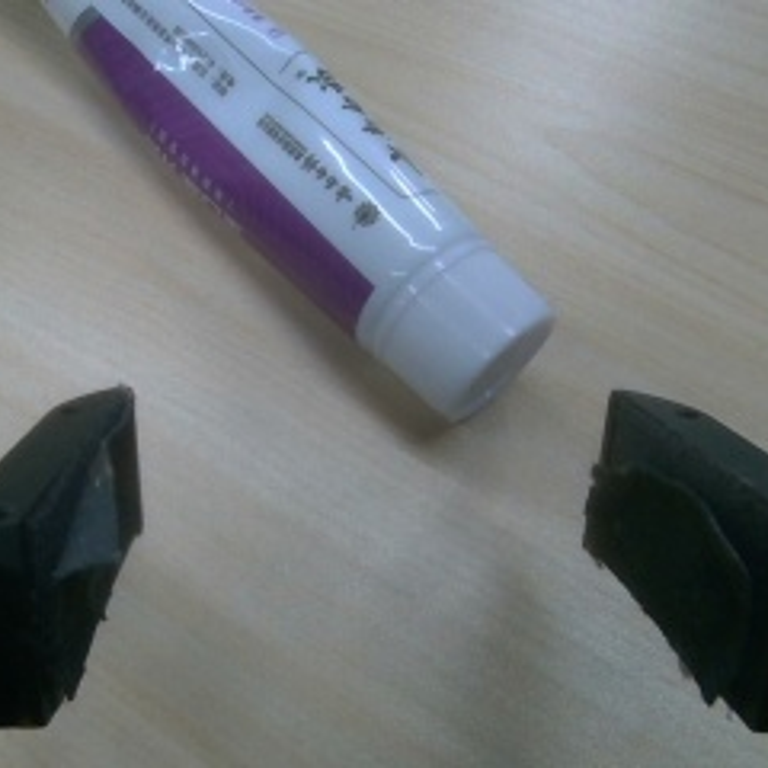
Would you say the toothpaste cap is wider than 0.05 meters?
No
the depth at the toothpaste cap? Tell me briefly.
0.116 meters, roughly.
